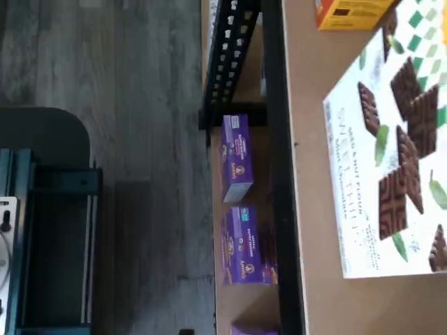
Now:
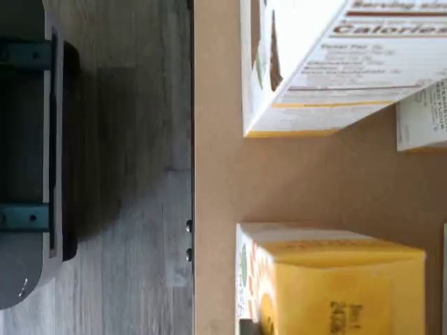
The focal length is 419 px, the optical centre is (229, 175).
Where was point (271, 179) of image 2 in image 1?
[369, 315]
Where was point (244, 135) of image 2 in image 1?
[344, 277]
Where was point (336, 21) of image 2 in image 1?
out of view
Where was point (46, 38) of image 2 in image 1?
[90, 166]
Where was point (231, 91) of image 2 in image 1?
[329, 241]
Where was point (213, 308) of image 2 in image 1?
out of view
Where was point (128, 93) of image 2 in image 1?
[143, 205]
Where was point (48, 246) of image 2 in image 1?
out of view
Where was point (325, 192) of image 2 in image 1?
[414, 325]
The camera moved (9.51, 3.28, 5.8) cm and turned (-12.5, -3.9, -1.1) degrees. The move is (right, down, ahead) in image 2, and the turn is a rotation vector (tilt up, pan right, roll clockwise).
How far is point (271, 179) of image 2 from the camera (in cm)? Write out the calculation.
In image 1: (369, 315)
Lens distortion: small
Corrected for the turn = (369, 315) rotated by (12.5, 3.9, 1.1) degrees = (392, 224)
Shift in x = 392 - 271 = 121 px
Pixels from centre = 392 - 229 = 163 px
Depth = (focal length * move right - pixels from centre * move ahead) / shift = (419 * 9.51 - 163 * 5.8) / 121 = (3984.69 - 945.4) / 121 = 3039.29 / 121 = 25.1 cm
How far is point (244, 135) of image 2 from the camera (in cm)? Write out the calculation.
In image 1: (344, 277)
Lens distortion: small
Corrected for the turn = (344, 277) rotated by (12.5, 3.9, 1.1) degrees = (370, 187)
Shift in x = 370 - 244 = 126 px
Pixels from centre = 370 - 229 = 141 px
Depth = (focal length * move right - pixels from centre * move ahead) / shift = (419 * 9.51 - 141 * 5.8) / 126 = (3984.69 - 817.8) / 126 = 3166.89 / 126 = 25.1 cm
